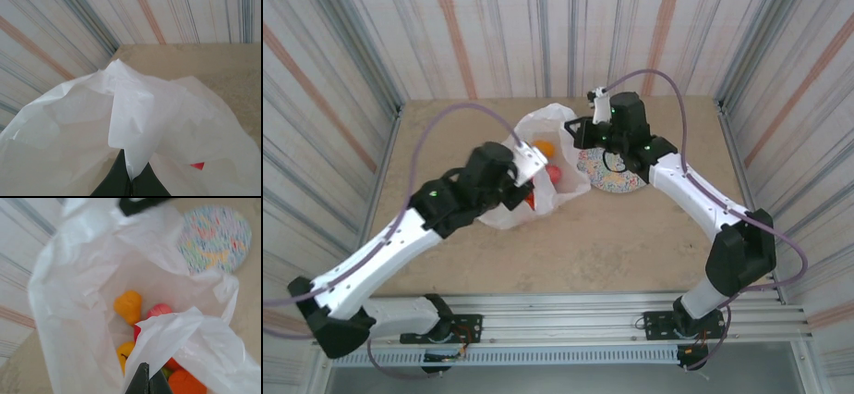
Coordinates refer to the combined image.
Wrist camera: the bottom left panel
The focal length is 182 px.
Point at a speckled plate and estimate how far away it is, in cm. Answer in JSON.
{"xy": [216, 240], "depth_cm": 45.6}
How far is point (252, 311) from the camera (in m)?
0.359
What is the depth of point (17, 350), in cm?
60.3
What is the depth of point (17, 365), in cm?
57.4
